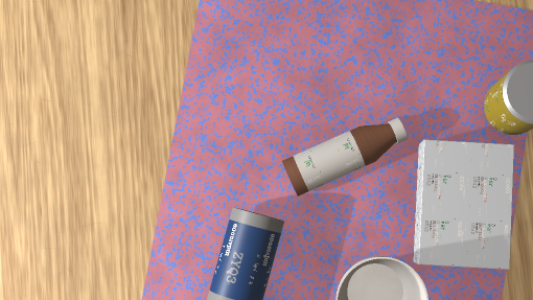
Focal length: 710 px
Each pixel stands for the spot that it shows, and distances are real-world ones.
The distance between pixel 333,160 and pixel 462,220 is 170 mm.
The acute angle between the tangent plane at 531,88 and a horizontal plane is 0°.
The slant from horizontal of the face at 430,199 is 0°.
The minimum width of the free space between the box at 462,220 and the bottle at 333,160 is 18 mm.
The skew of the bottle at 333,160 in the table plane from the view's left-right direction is 24°.
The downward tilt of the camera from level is 82°.
